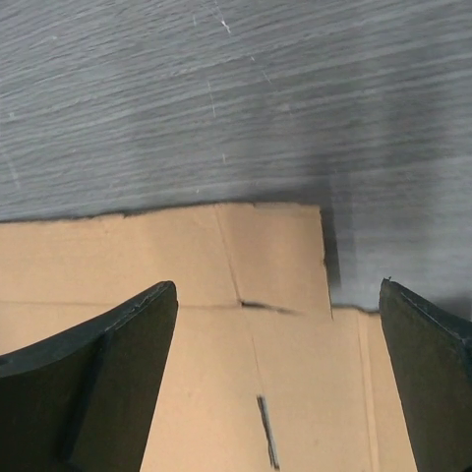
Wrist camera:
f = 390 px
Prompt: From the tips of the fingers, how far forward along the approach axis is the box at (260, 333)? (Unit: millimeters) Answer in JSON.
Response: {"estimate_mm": 17}

